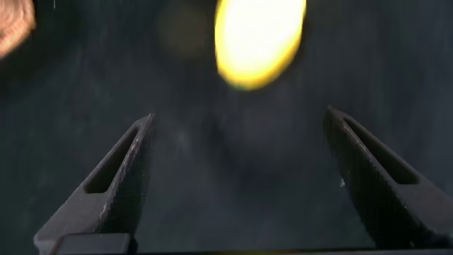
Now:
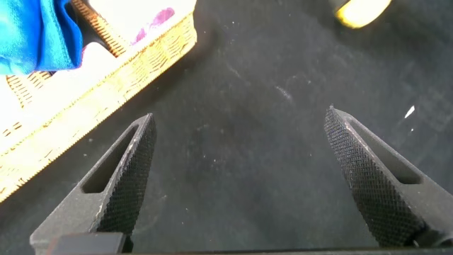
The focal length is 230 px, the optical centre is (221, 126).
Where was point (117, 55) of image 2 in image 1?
out of view
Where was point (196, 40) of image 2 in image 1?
[26, 21]
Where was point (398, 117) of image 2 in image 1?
[329, 181]
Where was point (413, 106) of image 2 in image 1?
hidden
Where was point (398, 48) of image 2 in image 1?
[372, 73]
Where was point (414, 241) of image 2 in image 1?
on the gripper
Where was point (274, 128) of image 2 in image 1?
[152, 191]
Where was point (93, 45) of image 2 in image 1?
out of view
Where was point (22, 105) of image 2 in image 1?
out of view
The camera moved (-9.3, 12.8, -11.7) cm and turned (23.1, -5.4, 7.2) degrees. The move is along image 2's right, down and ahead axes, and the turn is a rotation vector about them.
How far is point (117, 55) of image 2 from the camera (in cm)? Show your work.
Same point in image 1: out of view, so can't triangulate
Depth ≈ 28.7 cm
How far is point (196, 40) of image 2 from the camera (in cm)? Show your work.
Same point in image 1: (26, 21)
Lens distortion: small
Corrected for the turn = (26, 21) rotated by (-23.1, 5.4, -7.2) degrees = (68, 143)
Parallax in x = 68 − 196 = -128 px
Pixels from centre = 68 − 221 = -153 px
Depth = (focal length × move right − pixels from centre × move ahead) ÷ parallax = (230 × (-9.3) − (-153) × (-11.7)) ÷ (-128) = (-2139 − 1790.1) ÷ (-128) = -3929.1 ÷ (-128) = 30.7 cm
